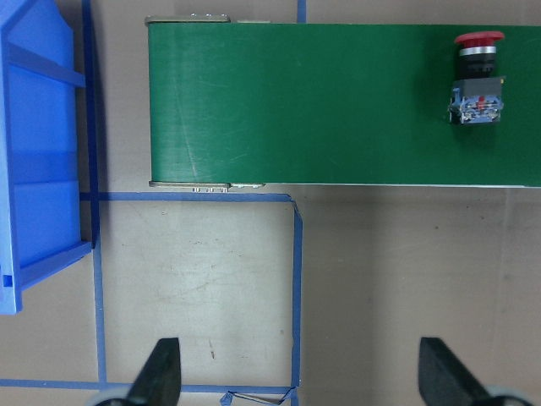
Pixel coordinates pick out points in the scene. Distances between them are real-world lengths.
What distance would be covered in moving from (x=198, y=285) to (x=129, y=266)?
0.281ft

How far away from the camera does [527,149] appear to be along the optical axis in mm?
374

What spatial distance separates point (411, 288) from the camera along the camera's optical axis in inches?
18.34

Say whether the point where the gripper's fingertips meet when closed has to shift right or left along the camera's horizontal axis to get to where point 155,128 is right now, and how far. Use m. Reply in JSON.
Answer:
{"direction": "left", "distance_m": 0.127}

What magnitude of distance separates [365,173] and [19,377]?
49.5cm

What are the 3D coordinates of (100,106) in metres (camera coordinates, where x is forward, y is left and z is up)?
(0.449, 0.200, 0.110)

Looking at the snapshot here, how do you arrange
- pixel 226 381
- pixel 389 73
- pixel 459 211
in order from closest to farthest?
1. pixel 389 73
2. pixel 459 211
3. pixel 226 381

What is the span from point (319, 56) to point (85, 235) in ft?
1.104

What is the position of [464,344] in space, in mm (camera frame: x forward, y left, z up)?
(473, -231, -173)

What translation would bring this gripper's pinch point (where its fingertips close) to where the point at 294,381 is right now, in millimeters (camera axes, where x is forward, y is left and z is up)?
(323, -13, -163)

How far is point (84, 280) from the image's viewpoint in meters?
0.475

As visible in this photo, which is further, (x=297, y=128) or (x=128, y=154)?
(x=128, y=154)

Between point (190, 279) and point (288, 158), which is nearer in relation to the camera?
point (288, 158)

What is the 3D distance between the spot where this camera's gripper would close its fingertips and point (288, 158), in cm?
24.2

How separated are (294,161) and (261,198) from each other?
91mm

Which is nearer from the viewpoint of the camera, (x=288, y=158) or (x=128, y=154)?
(x=288, y=158)

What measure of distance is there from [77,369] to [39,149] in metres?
0.284

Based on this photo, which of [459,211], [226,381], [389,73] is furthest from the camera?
[226,381]

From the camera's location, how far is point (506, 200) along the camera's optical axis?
451 mm

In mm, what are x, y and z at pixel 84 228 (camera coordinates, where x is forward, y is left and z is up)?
(466, 226, -32)

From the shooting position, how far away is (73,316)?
1.577ft

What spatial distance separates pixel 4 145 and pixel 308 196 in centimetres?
29.7

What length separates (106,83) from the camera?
0.446 m

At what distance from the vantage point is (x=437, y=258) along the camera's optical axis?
0.461m

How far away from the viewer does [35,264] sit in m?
0.365

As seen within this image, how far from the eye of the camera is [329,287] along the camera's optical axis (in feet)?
1.536

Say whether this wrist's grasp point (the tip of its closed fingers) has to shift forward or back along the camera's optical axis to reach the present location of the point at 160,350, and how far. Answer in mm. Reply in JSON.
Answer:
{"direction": "back", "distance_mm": 28}
